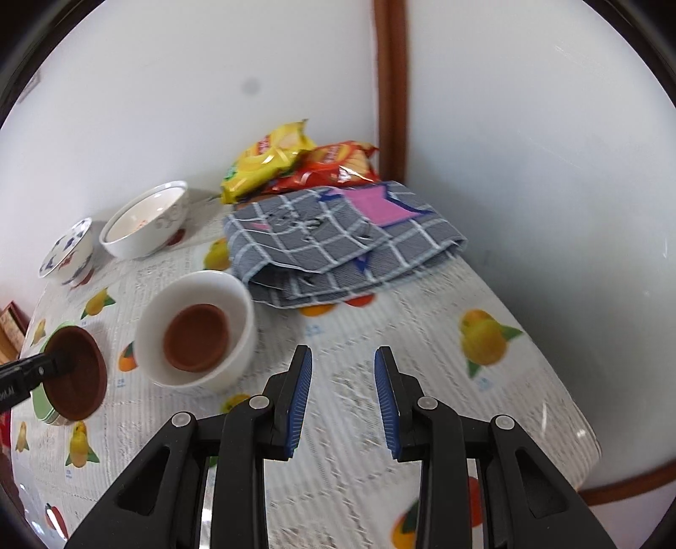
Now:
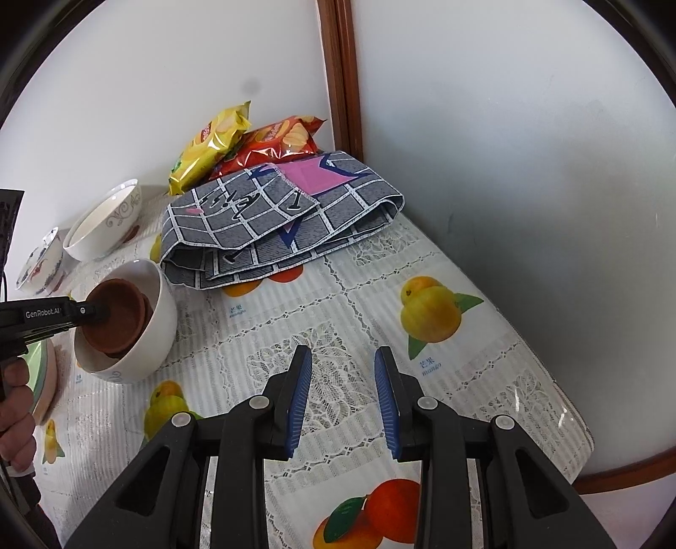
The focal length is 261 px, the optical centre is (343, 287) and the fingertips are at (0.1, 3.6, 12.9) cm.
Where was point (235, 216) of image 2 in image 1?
[306, 237]
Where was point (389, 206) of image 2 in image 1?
[452, 246]
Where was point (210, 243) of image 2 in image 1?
[292, 265]
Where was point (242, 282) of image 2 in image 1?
[320, 304]
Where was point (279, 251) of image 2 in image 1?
[355, 278]
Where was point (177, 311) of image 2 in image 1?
[254, 327]
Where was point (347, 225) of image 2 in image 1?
[418, 260]
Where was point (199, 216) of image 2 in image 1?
[267, 232]
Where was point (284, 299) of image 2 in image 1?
[360, 322]
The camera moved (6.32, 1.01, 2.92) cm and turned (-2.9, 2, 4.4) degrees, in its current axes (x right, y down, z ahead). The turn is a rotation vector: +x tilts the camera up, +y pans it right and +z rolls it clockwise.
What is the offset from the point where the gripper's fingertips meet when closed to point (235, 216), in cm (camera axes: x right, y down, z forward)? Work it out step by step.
Match in image 1: (306, 237)
Lens distortion: too large to triangulate
Depth ≈ 27.2 cm
Right of the camera ≈ -12.3 cm
Down from the camera ≈ -8.2 cm
Offset = (right, down, depth) − fingertips = (-12.3, -8.2, 27.2) − (0.1, 3.6, 12.9) = (-12.4, -11.8, 14.3) cm
Would closing now pinch that exact spot? no
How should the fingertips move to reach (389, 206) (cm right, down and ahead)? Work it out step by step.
Match in image 1: (452, 246)
Lens distortion: too large to triangulate
Depth ≈ 24.4 cm
Right of the camera ≈ 4.5 cm
Down from the camera ≈ -8.0 cm
Offset = (right, down, depth) − fingertips = (4.5, -8.0, 24.4) − (0.1, 3.6, 12.9) = (4.4, -11.6, 11.5) cm
Would closing now pinch that exact spot? no
